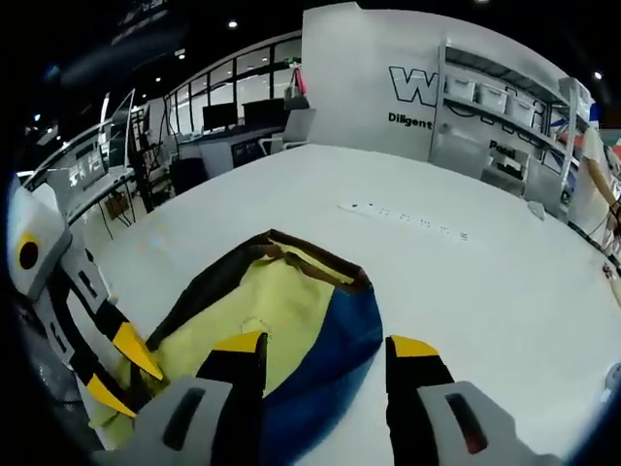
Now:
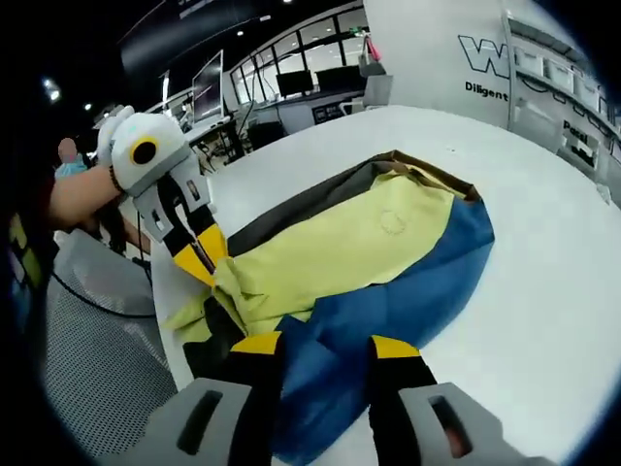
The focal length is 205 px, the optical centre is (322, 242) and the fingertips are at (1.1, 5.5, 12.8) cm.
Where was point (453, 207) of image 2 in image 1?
[331, 304]
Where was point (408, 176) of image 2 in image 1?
[287, 259]
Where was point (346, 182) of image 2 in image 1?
[217, 274]
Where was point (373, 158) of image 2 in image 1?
[246, 242]
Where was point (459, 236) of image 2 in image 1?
[335, 346]
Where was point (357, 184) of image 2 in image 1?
[228, 276]
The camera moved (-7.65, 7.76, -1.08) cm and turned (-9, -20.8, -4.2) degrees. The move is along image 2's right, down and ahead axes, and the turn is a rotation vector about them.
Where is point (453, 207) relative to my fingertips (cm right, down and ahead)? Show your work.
In image 1: (331, 304)
Lens distortion: too large to triangulate
Estimated depth ≈ 20.5 cm
Right of the camera ≈ 15.5 cm
Down from the camera ≈ -4.2 cm
From the fingertips = (right, down, depth) - fingertips = (15.5, -4.2, 20.5) - (1.1, 5.5, 12.8) = (14.4, -9.7, 7.7) cm
If I closed now, would that point be between the fingertips? no
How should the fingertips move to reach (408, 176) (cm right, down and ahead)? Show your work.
In image 1: (287, 259)
Lens distortion: too large to triangulate
Estimated depth ≈ 27.0 cm
Right of the camera ≈ 12.6 cm
Down from the camera ≈ -9.8 cm
From the fingertips = (right, down, depth) - fingertips = (12.6, -9.8, 27.0) - (1.1, 5.5, 12.8) = (11.5, -15.3, 14.2) cm
If I closed now, would that point be between the fingertips? no
